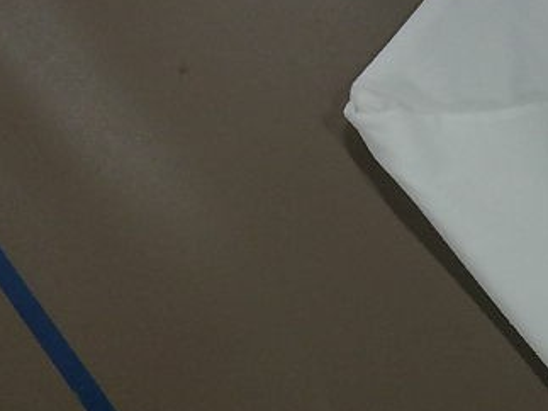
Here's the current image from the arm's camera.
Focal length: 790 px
Is the spot at <289, 104> out past 59 centimeters from the camera?

no

If I'm looking through this camera, how far away is the spot at <445, 311>? Reply in plain English.

Along the camera's viewing axis, the spot at <445, 311> is 35.4 centimeters out.

Could you check if the spot at <262, 309> is closer to the camera than 50 centimeters?

yes

what is distance of the spot at <460, 228> to the camera
Reply in plain English.

From where the picture was taken, the spot at <460, 228> is about 36.3 centimeters away.

What distance is the spot at <409, 85> from the camera at? Reply in plain English.

The spot at <409, 85> sits 38.3 centimeters from the camera.

Now find how far the spot at <370, 296> is from the spot at <289, 104>. Reply in plain English.

The straight-line distance between the spot at <289, 104> and the spot at <370, 296> is 10.2 centimeters.

What's the 3D distance the spot at <445, 311> to the spot at <262, 309>? Reply in plain English.

The Euclidean distance from the spot at <445, 311> to the spot at <262, 309> measures 8.4 centimeters.

